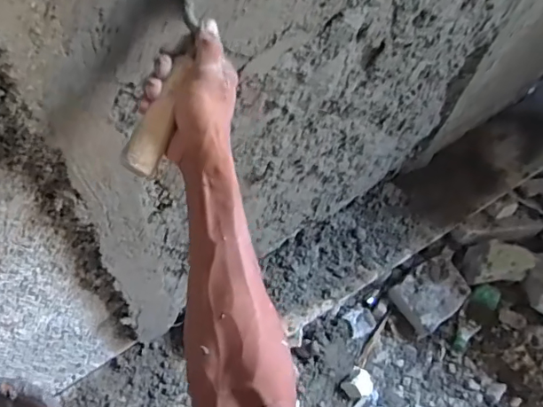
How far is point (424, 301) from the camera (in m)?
1.474
